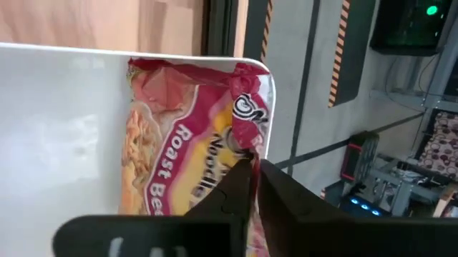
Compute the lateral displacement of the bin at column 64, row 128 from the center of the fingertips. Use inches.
4.6 to the left
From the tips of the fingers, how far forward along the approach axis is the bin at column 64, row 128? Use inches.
1.6
